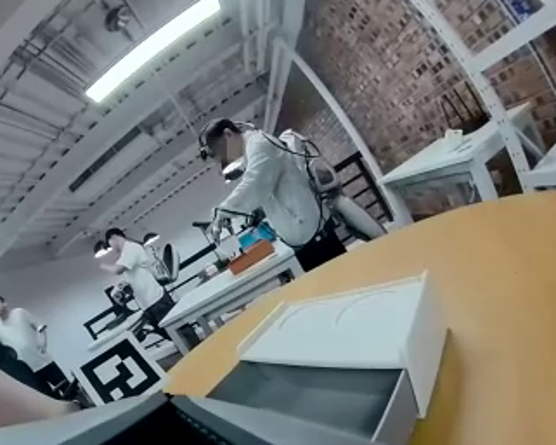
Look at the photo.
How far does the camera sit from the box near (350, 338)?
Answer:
That's 0.33 meters.
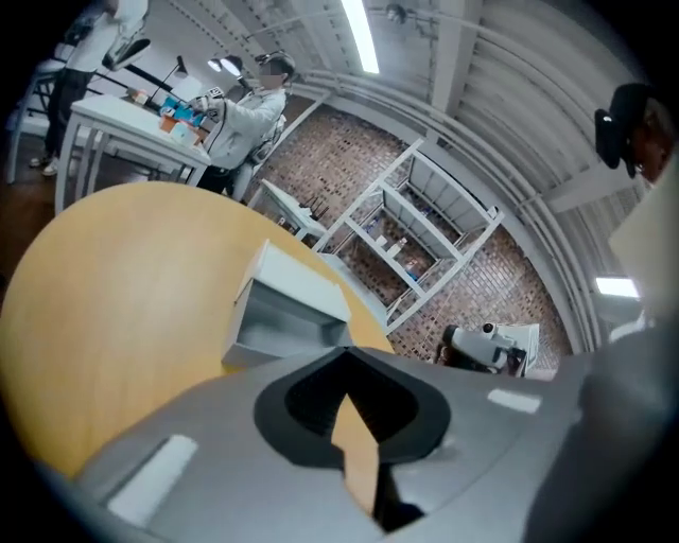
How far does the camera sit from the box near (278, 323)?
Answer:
That's 0.30 meters.
